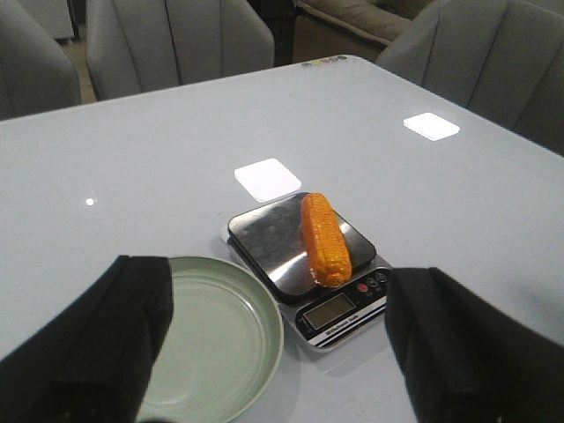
The z-distance from the camera to the spot at (18,345) is 419 millimetres.
Between the spot at (352,361) and the spot at (70,157), the lens is nearest to the spot at (352,361).
The segment joining the spot at (70,157) and the spot at (352,361) has a length of 515 millimetres.
Taking depth into account, the spot at (345,47) and the spot at (413,54) are 705 millimetres apart.
The spot at (207,317) lies at a distance from the spot at (18,345) of about 180 millimetres.
The depth of the spot at (308,134) is 779 millimetres.
From the viewpoint of this photo, the spot at (345,47) is 1728 millimetres away.
The depth of the spot at (207,317) is 445 millimetres.
